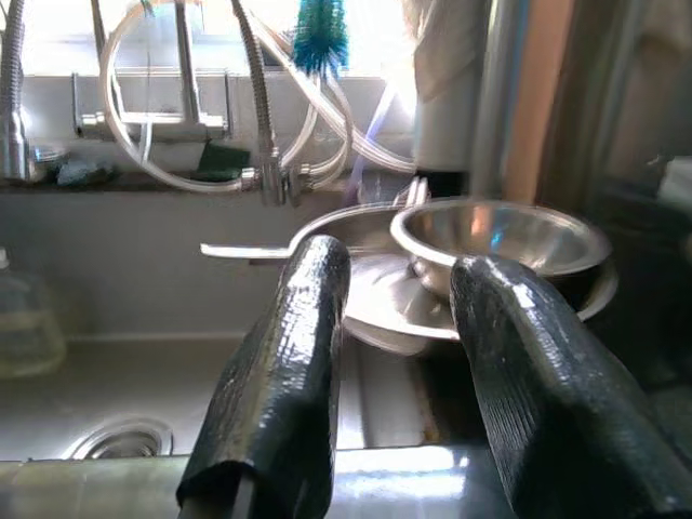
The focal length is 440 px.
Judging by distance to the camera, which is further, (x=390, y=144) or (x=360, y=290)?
(x=390, y=144)

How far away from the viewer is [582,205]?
1.207 feet

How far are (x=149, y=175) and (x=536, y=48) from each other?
1.521 feet

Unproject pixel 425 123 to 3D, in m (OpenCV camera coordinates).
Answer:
(0.086, -0.142, 0.466)

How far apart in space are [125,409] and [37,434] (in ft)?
0.301

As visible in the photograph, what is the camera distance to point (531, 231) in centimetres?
28.7

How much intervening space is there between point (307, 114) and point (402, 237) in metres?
0.370

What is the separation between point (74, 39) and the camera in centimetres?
61.5

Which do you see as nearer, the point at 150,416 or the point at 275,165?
the point at 275,165

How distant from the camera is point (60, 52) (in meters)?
0.598

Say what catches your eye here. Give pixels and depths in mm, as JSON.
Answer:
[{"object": "steel bowl", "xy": [498, 237], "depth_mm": 292}]

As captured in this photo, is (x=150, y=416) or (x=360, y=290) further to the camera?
(x=150, y=416)

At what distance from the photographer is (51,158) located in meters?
0.549

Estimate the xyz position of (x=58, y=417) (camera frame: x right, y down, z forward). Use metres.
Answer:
(-0.344, 0.195, 0.518)

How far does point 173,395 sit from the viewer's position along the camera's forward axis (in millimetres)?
551

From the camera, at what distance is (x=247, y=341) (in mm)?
66

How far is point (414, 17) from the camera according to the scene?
1.551 feet

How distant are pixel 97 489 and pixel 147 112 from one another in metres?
0.524
